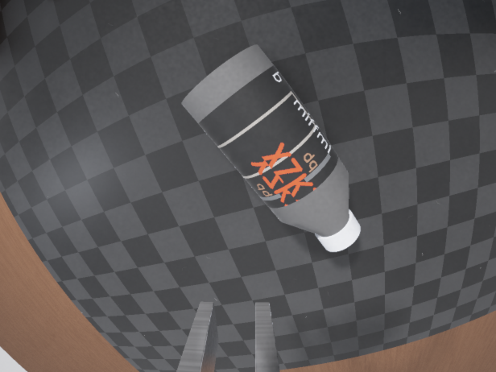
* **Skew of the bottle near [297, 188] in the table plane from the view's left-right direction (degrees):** 51 deg
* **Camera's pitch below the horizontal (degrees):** 66 deg
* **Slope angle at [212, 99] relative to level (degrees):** 13 deg
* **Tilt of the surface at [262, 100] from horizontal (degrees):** 26 deg
